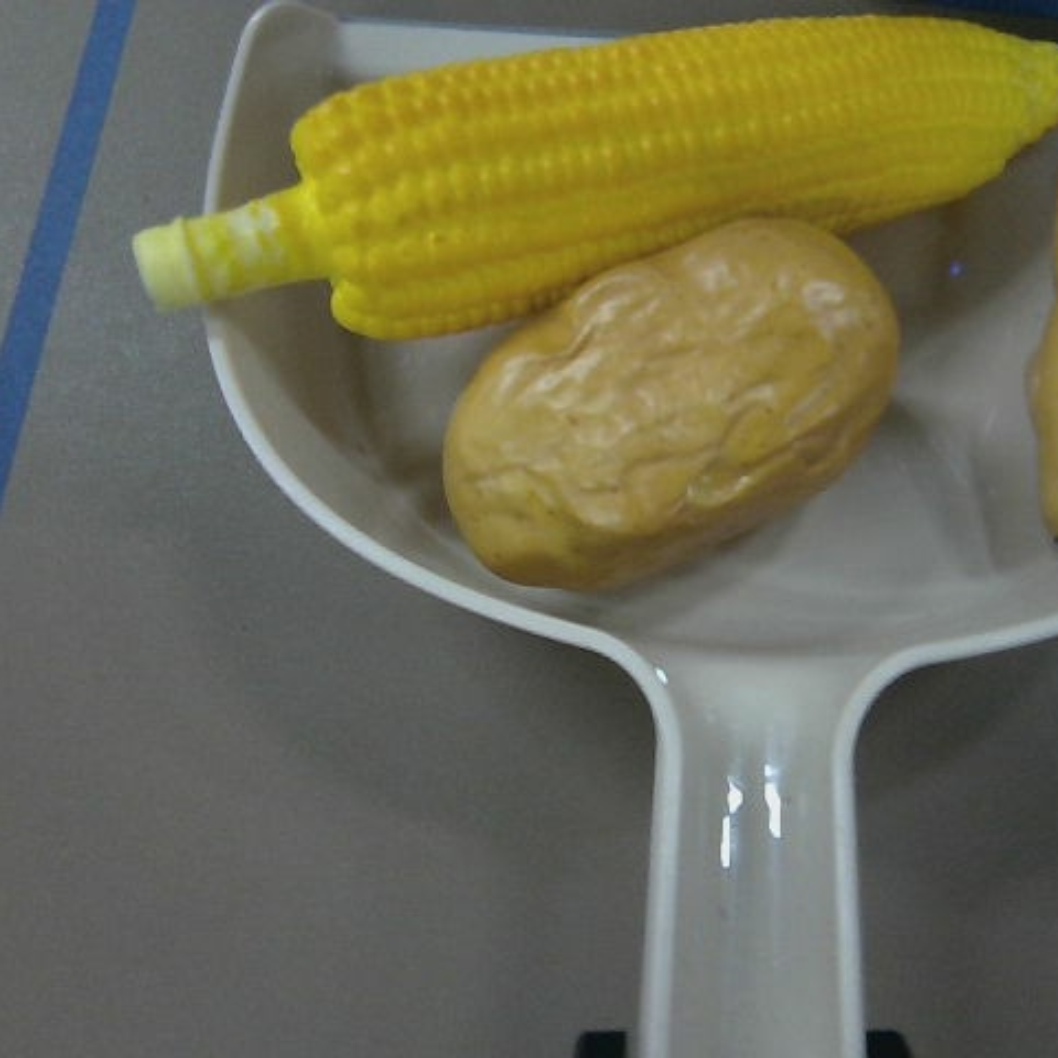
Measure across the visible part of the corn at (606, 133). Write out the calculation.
True span ≈ 3.8 cm
Edges: (587, 46), (633, 257)
Span in pixels = sqrt((633 - 587)^2 + (257 - 46)^2) = 216 px
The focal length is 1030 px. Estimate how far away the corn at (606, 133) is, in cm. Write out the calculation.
Depth = focal length * true span / span in pixels = 1030 * 3.8 / 216 = 18.1 cm
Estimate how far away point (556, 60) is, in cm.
18.5
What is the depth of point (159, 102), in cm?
25.6
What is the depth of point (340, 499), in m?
0.187
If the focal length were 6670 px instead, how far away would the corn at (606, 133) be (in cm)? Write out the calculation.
Depth = focal length * true span / span in pixels = 6670 * 3.8 / 216 = 117.3 cm
